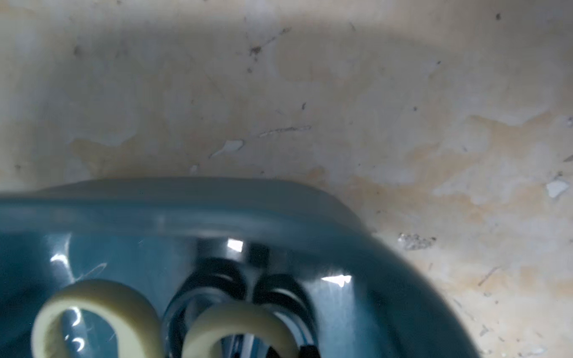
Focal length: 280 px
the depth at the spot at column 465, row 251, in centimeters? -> Somewhere near 11.0cm.
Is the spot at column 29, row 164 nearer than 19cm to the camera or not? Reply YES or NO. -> YES
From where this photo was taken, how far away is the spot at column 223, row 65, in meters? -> The depth is 0.102m.
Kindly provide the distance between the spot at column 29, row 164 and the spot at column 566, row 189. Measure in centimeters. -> Around 20.5cm.
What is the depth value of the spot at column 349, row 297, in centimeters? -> Close to 11.6cm.
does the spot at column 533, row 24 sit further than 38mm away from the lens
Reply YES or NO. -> YES
